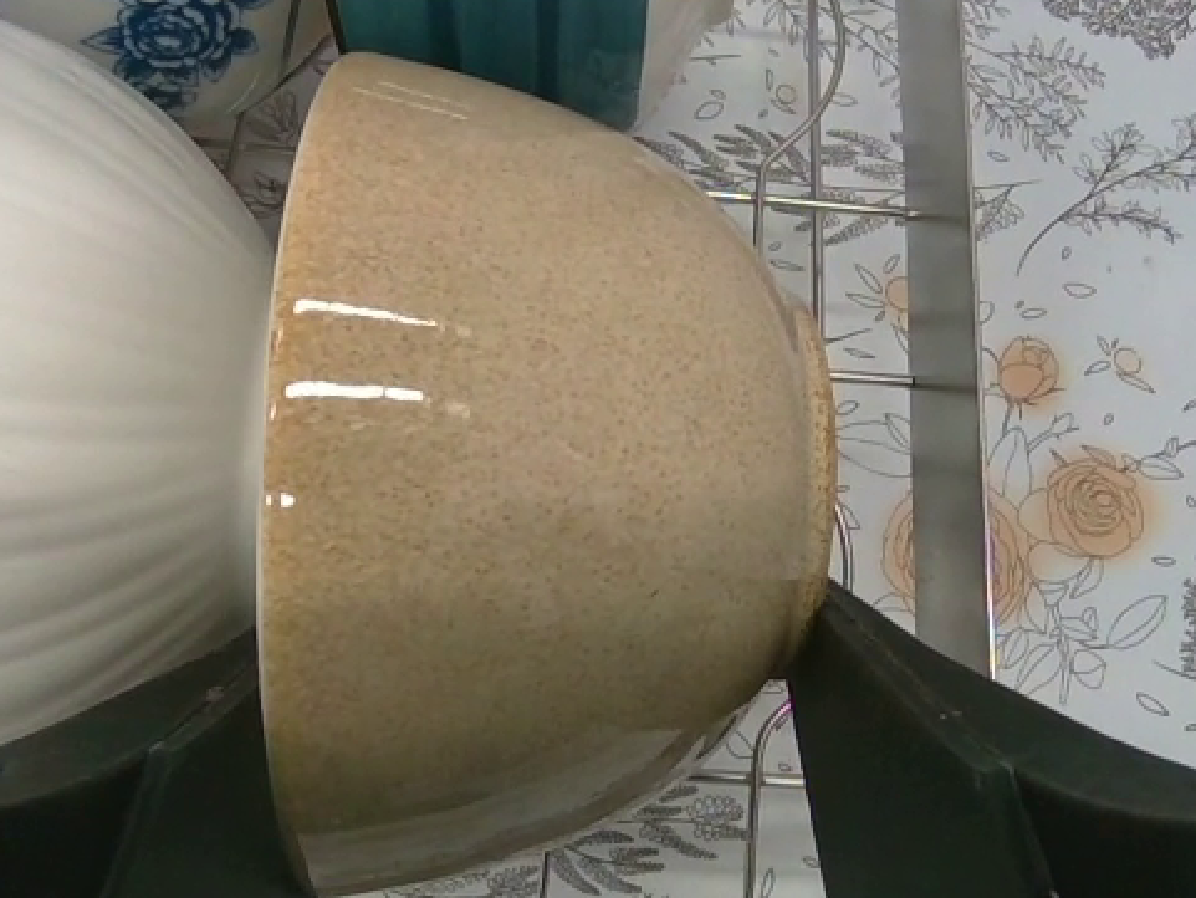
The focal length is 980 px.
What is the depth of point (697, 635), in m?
0.105
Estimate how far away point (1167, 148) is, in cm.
28.3
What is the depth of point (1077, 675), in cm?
24.1
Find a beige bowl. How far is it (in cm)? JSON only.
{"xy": [550, 471], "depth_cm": 9.5}
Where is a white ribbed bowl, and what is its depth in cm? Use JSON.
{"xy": [31, 279], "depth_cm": 10.1}
